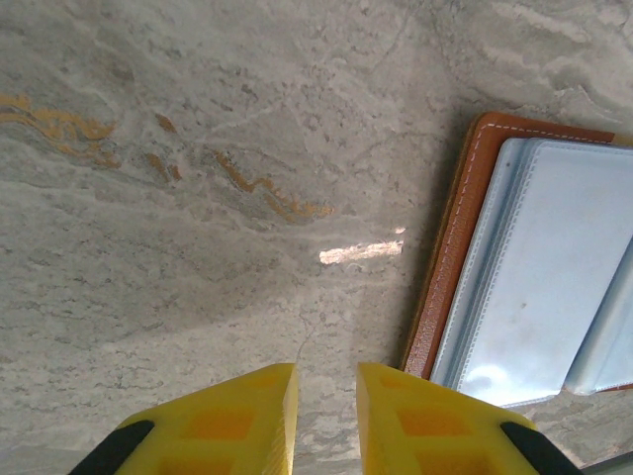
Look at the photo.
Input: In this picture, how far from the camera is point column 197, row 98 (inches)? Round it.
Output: 3in
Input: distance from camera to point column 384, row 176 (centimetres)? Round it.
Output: 11cm
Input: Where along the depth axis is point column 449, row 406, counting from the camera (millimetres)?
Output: 69mm
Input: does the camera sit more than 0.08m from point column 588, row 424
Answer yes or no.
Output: Yes
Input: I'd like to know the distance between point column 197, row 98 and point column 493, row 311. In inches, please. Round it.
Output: 4in
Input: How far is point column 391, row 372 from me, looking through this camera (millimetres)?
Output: 82mm
